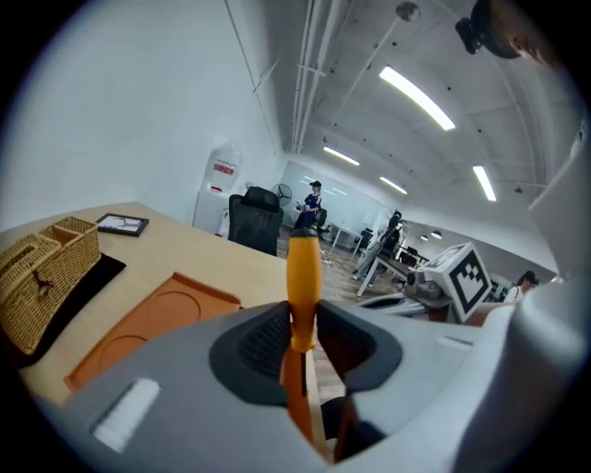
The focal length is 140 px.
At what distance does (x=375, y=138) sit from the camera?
312.9 centimetres

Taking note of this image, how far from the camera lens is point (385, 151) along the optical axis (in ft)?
11.303

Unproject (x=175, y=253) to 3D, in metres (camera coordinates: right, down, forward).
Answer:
(-0.382, 0.059, 0.352)

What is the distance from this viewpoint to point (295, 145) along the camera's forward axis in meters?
3.866

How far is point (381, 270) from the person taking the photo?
216.2 centimetres

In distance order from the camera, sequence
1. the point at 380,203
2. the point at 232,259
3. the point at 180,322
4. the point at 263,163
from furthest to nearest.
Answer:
the point at 380,203
the point at 263,163
the point at 232,259
the point at 180,322

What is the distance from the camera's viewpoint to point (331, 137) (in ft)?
12.730

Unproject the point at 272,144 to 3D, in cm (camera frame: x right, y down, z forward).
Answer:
(-58.0, -211.9, 289.2)

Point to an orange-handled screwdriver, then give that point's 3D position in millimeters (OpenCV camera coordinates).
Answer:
[303, 272], at (4, 28, 101)

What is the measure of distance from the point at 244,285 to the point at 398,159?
5.131 m

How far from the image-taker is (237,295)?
326mm

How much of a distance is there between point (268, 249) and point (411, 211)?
5.670 meters

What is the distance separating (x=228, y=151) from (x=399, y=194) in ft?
19.426

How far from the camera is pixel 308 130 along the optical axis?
12.939ft

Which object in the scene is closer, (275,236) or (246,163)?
(275,236)

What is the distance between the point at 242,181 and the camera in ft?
6.871

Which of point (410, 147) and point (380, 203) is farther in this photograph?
point (380, 203)

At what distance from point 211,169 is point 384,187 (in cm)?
555.6
